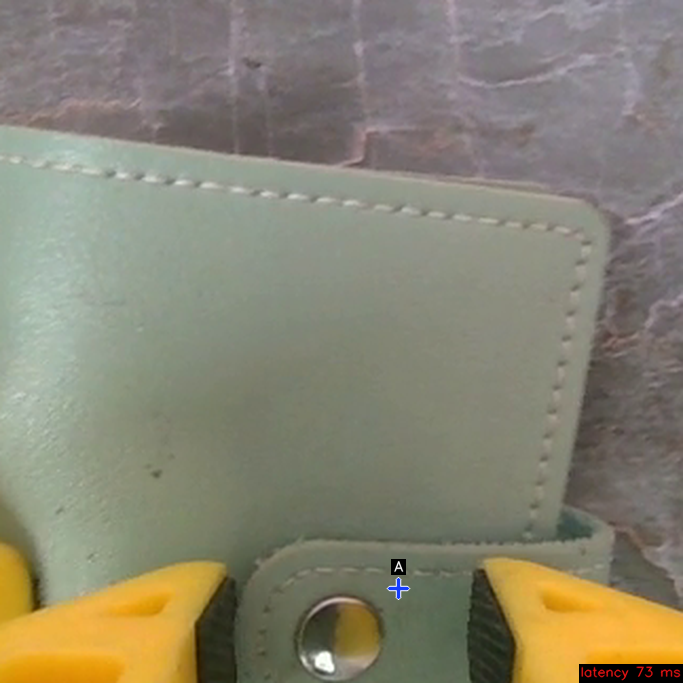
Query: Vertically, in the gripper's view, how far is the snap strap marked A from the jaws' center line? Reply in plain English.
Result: Viewed through the wrist-mounted camera, the snap strap marked A is displaced vertically from the gripper's boresight by 4 mm up.
